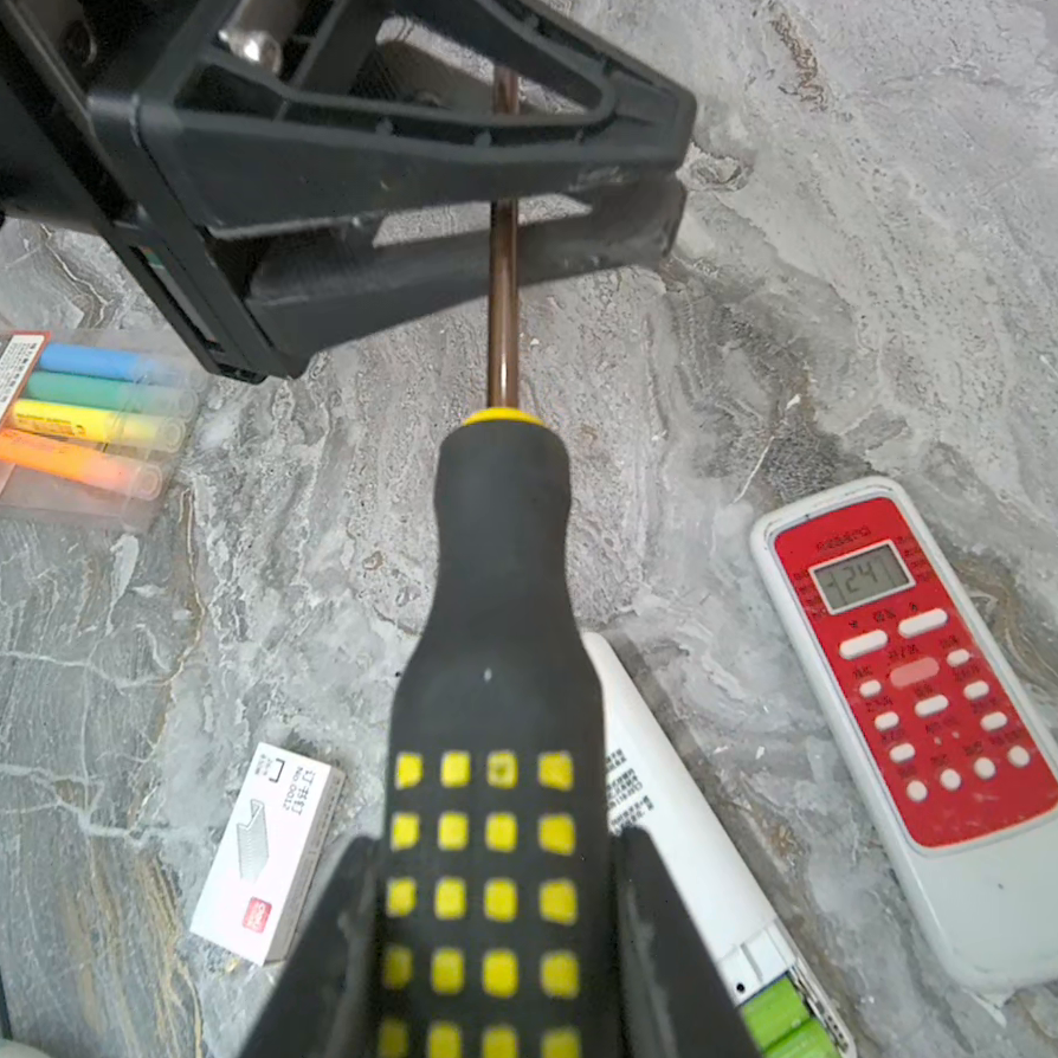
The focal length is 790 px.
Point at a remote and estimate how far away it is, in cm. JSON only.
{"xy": [1023, 888], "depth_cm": 20.7}
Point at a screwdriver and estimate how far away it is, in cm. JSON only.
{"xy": [494, 991], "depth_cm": 6.2}
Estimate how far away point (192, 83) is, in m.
0.118
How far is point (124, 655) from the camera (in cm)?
33.1
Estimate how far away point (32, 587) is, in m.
0.361
